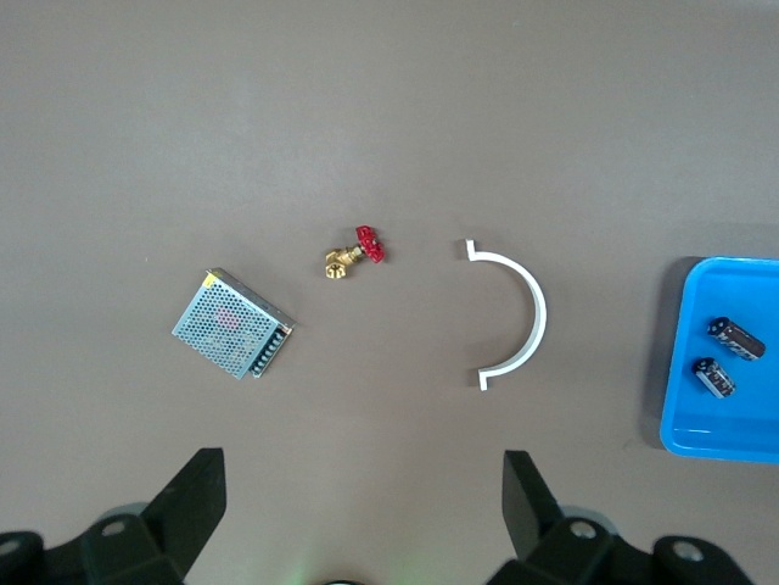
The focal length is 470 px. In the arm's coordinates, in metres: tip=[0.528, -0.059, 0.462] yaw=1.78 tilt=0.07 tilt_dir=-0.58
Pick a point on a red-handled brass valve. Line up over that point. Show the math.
Red-handled brass valve: at (338, 258)
Where the gripper would land: (403, 296)
Gap right in the picture ≈ -0.079 m
Gap up in the picture ≈ 0.053 m
Picture right, in the arm's axes = (cos(yaw), sin(yaw)) = (cos(1.78), sin(1.78)) = (-0.208, 0.978)
Picture up, in the arm's axes = (-sin(yaw), cos(yaw)) = (-0.978, -0.208)
Move = gap right × picture right + gap up × picture up = -0.079 × (-0.208, 0.978) + 0.053 × (-0.978, -0.208) = (-0.035, -0.088) m
New position = tip + move = (0.528, -0.059) + (-0.035, -0.088) = (0.493, -0.147) m
Length of the move = √((-0.035)² + (-0.088)²) = 0.095 m
Already lined up (within 0.02 m)? 0.095 ≥ 0.02, so no
